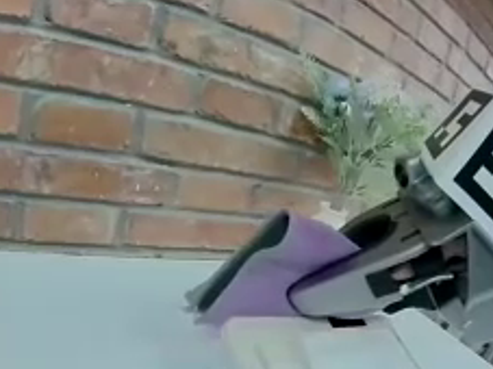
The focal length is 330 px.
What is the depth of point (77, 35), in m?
0.29
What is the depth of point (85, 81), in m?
0.32
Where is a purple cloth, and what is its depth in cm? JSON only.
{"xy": [294, 244], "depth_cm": 21.0}
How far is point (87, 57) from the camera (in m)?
0.31
